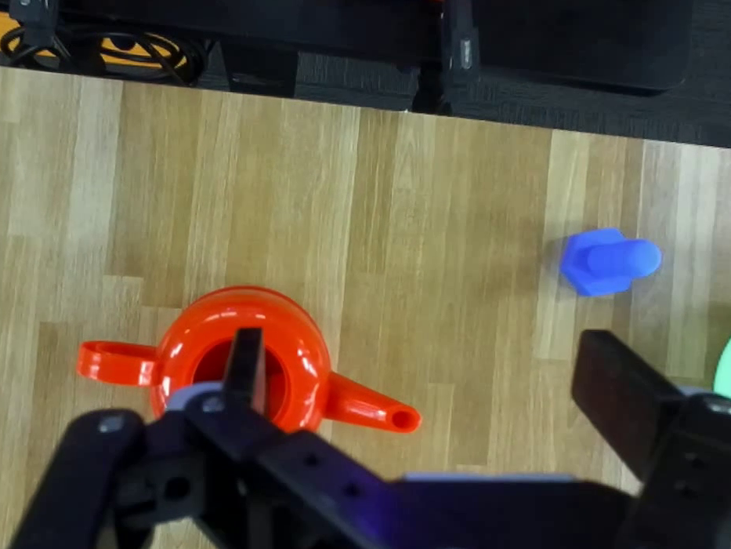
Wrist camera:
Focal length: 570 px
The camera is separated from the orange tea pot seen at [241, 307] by 314 mm.
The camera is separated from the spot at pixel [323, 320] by 399 mm.
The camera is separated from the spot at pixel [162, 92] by 384 mm.
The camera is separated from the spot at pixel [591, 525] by 88 mm.
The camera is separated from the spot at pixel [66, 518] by 80 mm.
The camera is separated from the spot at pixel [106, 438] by 98 mm.
